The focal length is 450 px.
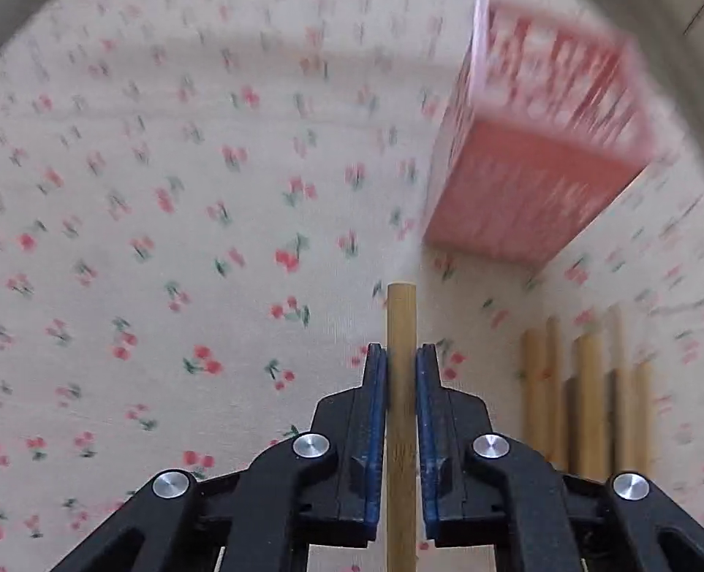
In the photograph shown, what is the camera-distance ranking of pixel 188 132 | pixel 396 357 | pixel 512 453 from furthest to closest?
pixel 188 132 > pixel 396 357 > pixel 512 453

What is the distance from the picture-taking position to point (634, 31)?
2.552 ft

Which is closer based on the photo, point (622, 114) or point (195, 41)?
point (622, 114)

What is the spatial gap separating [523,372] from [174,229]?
0.181 m

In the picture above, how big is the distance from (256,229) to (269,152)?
0.047 metres

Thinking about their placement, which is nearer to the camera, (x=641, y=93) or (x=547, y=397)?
(x=641, y=93)

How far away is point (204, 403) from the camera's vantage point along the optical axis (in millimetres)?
182

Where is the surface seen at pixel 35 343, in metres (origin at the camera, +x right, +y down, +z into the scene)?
(-0.156, 0.031, 0.181)

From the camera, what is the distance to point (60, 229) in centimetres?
20.3

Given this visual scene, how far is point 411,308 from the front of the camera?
5.26 inches

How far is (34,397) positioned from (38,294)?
5.2cm

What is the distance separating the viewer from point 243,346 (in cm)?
19.3

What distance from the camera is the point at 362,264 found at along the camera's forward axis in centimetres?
21.2

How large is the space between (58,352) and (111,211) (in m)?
0.077

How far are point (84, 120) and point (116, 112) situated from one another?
23mm

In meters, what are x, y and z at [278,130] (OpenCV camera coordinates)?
(-0.042, -0.085, 0.237)

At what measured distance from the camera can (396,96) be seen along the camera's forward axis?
0.252m

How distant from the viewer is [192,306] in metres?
0.197

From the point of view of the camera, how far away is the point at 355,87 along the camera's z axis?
0.252 metres

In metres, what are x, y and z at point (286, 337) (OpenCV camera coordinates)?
(-0.029, 0.022, 0.196)

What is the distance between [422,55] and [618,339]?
212mm

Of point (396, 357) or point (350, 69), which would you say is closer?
point (396, 357)

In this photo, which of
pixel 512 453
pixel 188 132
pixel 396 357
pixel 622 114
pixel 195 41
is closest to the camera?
pixel 512 453
